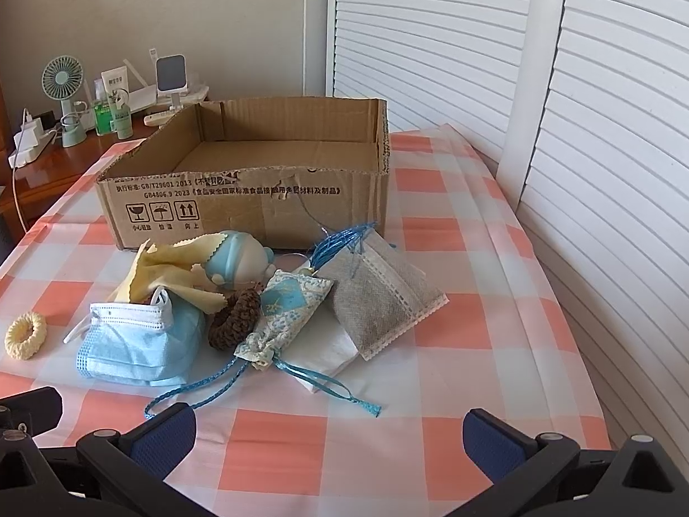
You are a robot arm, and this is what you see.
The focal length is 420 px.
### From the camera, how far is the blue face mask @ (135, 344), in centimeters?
24.8 cm

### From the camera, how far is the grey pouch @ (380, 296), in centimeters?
26.8 cm

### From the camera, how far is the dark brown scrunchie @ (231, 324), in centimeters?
25.3 cm

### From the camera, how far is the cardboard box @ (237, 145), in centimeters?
51.2 cm

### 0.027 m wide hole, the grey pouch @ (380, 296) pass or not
No

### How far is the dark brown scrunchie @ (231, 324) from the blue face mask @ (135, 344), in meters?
0.066 m

